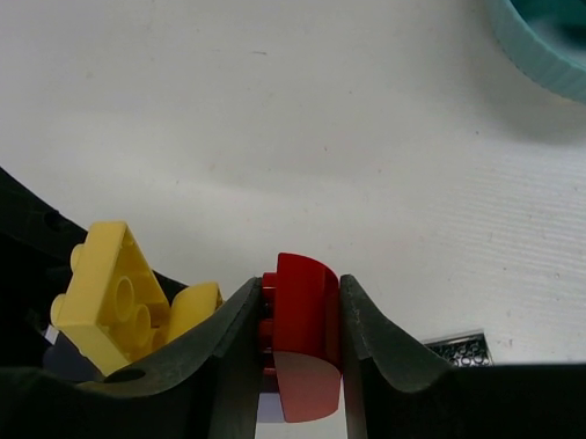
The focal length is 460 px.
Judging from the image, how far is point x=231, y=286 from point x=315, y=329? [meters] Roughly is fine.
0.23
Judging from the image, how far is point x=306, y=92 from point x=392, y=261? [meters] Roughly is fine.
0.13
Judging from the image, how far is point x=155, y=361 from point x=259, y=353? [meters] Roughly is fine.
0.04
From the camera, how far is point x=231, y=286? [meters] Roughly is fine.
0.35
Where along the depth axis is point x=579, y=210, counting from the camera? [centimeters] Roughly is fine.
26
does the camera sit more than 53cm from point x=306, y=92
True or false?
false
